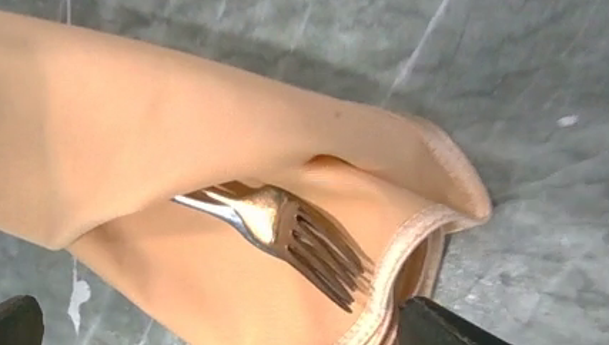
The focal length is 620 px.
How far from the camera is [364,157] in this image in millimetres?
194

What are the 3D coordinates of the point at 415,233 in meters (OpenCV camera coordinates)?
(0.031, 0.017, 0.178)

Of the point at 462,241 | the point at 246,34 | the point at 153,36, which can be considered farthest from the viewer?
the point at 153,36

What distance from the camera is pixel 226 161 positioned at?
8.21 inches

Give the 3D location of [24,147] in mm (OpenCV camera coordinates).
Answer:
(-127, -12, 271)

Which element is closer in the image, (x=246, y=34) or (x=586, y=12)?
(x=586, y=12)

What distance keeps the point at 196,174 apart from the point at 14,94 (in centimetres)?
11.0

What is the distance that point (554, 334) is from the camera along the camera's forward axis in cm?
19.4

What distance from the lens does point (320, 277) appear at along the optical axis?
20.6 cm

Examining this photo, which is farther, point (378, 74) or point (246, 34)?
point (246, 34)

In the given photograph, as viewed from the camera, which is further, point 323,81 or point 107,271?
point 107,271

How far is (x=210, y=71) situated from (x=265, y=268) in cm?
7.2

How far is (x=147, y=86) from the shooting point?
224mm

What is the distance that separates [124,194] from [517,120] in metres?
0.143

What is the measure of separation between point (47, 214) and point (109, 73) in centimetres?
8.1

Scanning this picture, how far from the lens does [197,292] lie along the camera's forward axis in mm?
240

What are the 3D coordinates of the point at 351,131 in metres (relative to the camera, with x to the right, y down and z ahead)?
(0.014, -0.012, 0.196)

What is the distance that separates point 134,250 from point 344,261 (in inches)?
4.14

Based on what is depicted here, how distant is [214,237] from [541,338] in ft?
0.380

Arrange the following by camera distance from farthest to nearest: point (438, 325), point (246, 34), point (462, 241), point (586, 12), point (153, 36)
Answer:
point (153, 36)
point (246, 34)
point (462, 241)
point (586, 12)
point (438, 325)

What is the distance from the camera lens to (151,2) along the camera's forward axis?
0.252 metres

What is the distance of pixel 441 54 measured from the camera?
0.199 m

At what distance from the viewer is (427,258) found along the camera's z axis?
0.204m
